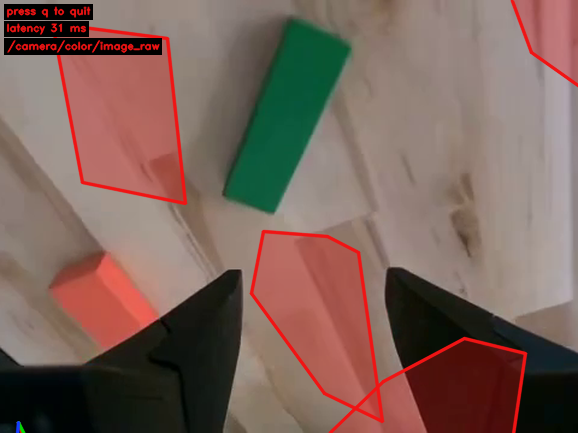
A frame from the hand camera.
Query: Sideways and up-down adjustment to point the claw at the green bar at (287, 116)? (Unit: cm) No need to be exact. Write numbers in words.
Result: one centimetre left; four centimetres up
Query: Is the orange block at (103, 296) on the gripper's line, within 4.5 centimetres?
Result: no
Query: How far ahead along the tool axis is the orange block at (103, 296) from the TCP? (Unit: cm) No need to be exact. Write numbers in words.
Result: seven centimetres
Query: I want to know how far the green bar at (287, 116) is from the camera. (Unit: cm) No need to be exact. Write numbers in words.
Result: fifteen centimetres
